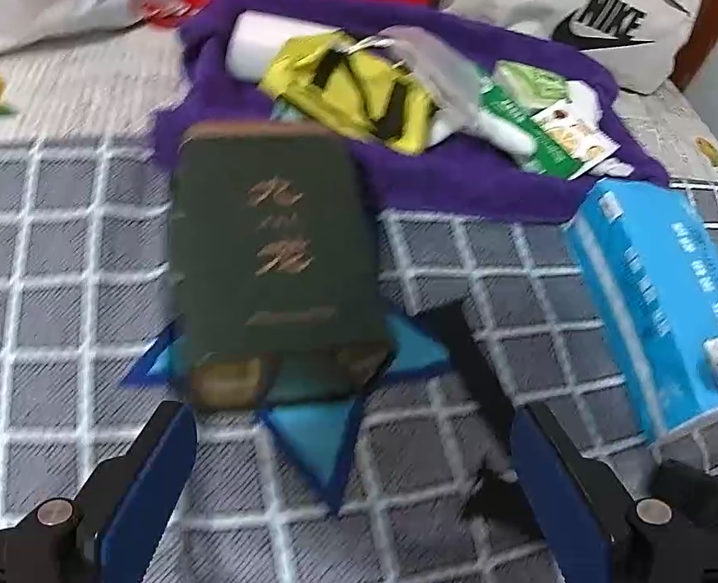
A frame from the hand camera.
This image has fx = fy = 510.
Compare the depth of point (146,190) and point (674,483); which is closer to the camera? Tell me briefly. Closer: point (674,483)
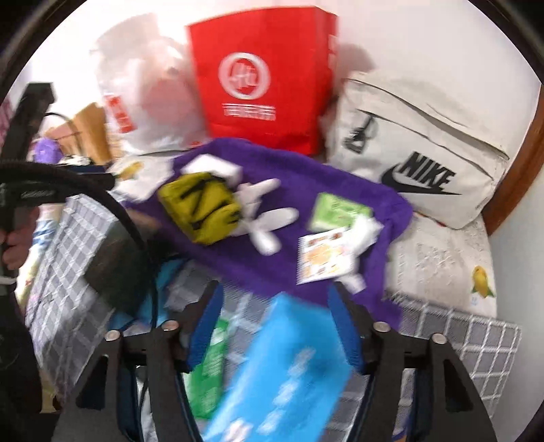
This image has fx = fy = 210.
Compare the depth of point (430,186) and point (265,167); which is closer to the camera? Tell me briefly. Closer: point (430,186)
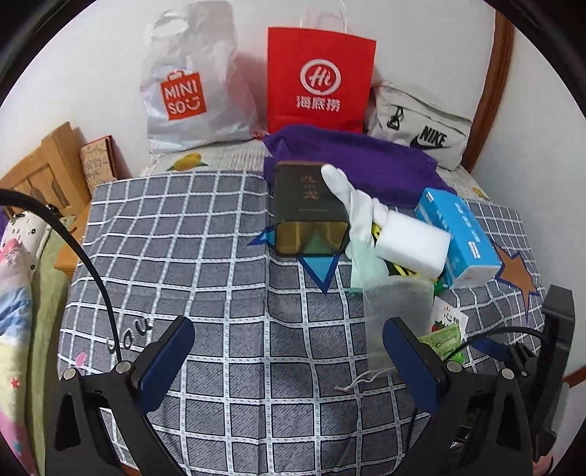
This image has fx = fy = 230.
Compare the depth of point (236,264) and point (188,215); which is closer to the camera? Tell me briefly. Closer: point (236,264)
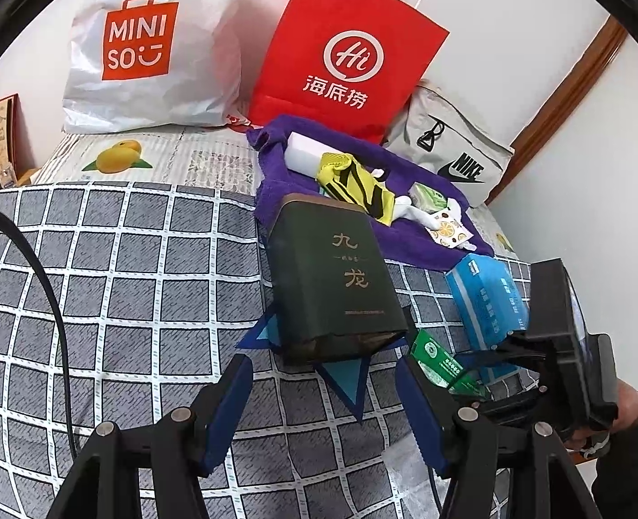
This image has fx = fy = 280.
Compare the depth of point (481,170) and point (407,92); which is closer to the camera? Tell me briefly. Closer: point (407,92)
